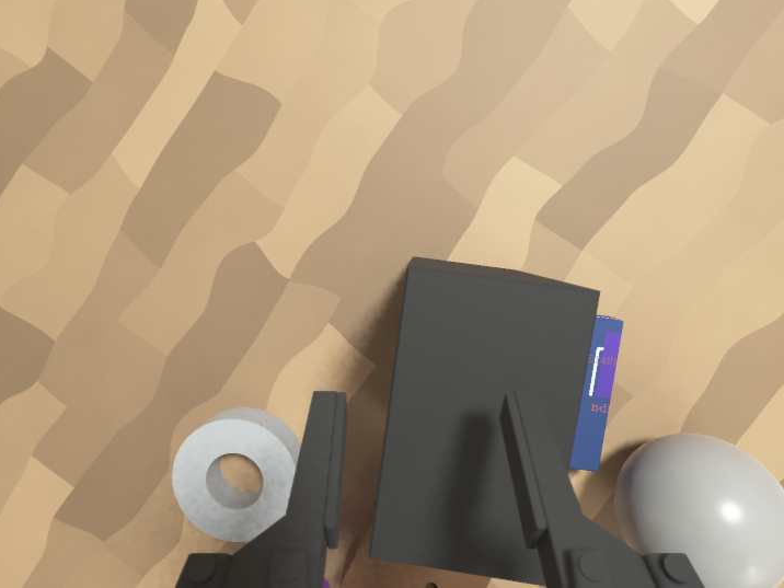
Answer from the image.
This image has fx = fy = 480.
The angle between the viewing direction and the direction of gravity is 7 deg.
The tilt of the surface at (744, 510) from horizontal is 33 deg.
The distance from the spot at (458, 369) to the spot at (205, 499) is 0.195 meters.
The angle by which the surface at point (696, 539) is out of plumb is 56 deg.
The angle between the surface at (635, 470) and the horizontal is 89 deg.
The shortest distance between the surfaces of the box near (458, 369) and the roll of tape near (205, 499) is 0.055 meters.
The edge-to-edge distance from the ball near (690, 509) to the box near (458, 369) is 0.060 meters.
